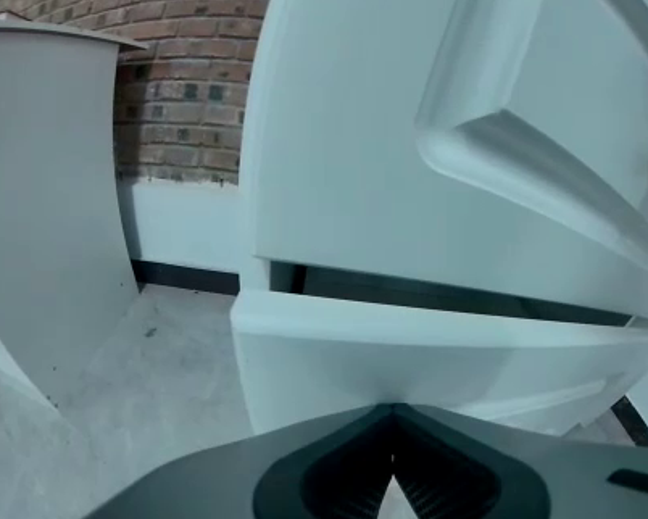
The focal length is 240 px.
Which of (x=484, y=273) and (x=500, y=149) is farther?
(x=484, y=273)

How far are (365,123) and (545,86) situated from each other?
0.069 meters

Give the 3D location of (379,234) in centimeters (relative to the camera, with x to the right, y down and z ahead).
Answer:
(1.9, -0.9, 8.6)

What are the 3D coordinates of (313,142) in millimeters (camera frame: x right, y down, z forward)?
(-4, -36, 74)

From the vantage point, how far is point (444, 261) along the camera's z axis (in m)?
0.090

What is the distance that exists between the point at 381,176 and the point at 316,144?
0.88 inches

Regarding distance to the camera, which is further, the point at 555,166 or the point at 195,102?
the point at 195,102

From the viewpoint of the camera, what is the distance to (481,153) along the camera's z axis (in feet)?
0.242

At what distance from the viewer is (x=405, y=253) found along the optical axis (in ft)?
0.293

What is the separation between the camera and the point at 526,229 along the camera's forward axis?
82mm

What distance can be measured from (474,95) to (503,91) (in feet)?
0.035

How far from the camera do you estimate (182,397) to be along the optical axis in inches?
20.69

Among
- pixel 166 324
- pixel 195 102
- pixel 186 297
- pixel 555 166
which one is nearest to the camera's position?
pixel 555 166

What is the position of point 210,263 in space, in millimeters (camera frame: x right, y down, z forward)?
(-379, 8, 823)

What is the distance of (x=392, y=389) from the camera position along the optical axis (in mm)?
92

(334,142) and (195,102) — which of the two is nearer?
(334,142)

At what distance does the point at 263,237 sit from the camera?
0.109 meters

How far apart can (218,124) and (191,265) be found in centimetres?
44.3

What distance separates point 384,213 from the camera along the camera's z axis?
8.2 centimetres

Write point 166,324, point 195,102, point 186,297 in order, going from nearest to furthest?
point 195,102, point 166,324, point 186,297

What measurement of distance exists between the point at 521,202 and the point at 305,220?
85 mm

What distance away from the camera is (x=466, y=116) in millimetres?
68
